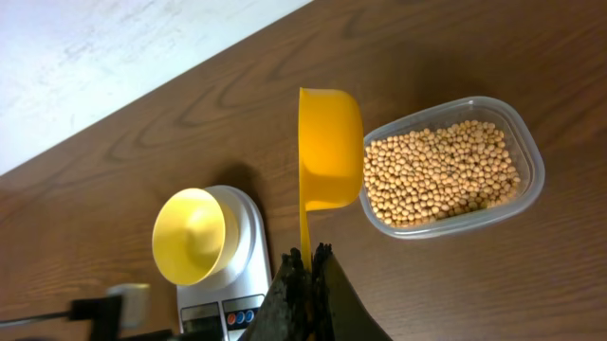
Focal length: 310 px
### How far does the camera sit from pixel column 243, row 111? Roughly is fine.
0.51 metres

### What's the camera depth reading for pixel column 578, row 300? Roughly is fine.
0.28 metres

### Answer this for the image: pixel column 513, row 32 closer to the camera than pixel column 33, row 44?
yes

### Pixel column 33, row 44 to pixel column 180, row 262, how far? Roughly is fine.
0.42 metres

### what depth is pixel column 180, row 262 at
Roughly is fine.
0.41 metres

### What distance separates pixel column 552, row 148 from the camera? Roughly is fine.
0.32 metres

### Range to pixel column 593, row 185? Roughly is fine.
0.30 metres

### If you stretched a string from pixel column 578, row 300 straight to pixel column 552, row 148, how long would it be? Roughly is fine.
0.15 metres

